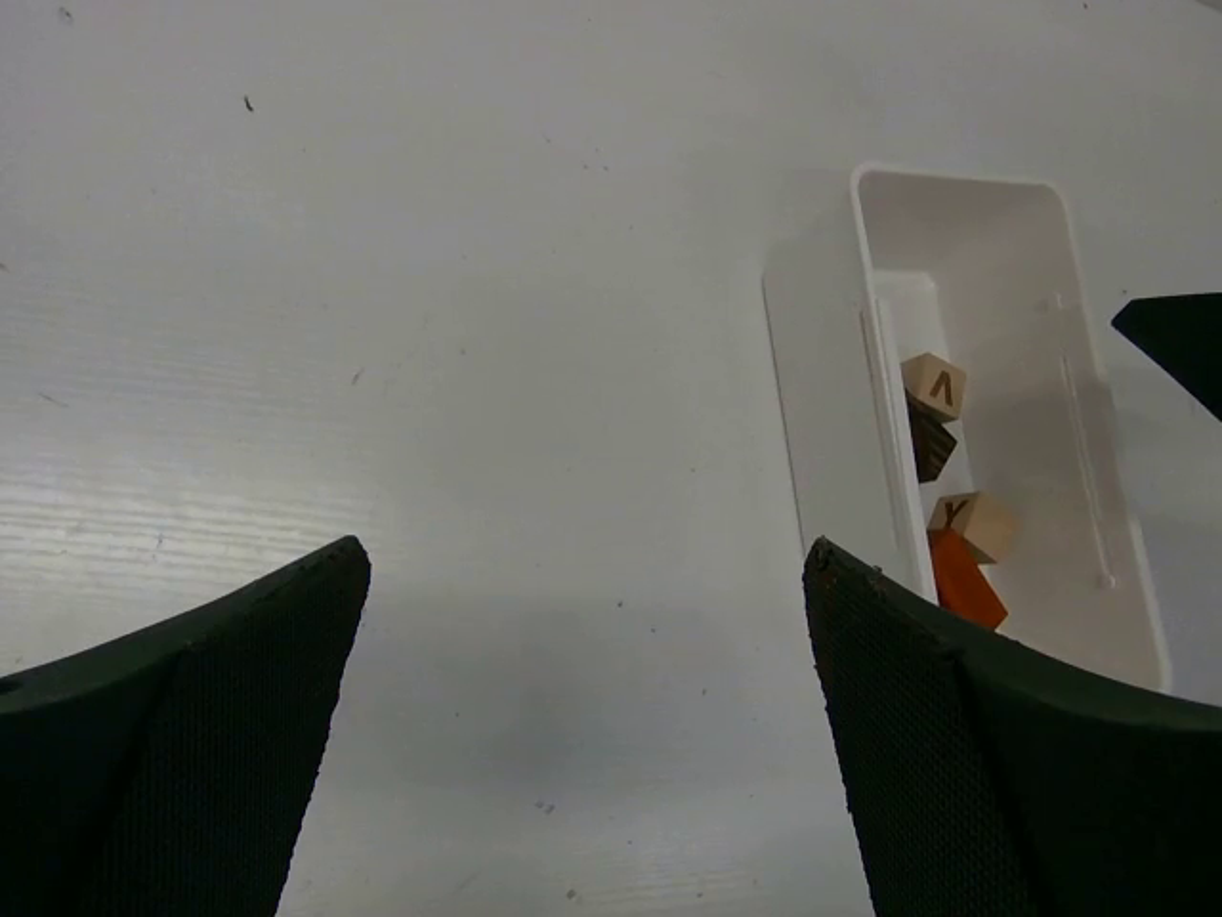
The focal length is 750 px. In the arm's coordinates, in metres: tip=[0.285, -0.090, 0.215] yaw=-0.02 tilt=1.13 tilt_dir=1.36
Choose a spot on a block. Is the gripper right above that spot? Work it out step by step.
Block: pixel (936, 383)
Where the gripper would land: (428, 591)
Error right in the picture ≈ 0.264 m
Error up in the picture ≈ 0.118 m
Picture right, in the arm's axes = (cos(yaw), sin(yaw)) = (cos(-0.02), sin(-0.02)) = (1.000, -0.020)
Picture up, in the arm's axes = (-sin(yaw), cos(yaw)) = (0.020, 1.000)
Move = error right * picture right + error up * picture up = 0.264 * (1.000, -0.020) + 0.118 * (0.020, 1.000) = (0.266, 0.113) m
Goal = tip + move = (0.285, -0.090) + (0.266, 0.113) = (0.551, 0.023) m
Length of the move = sqrt(0.266^2 + 0.113^2) = 0.289 m
Lined up (within 0.02 m)? 0.289 >= 0.02, so no
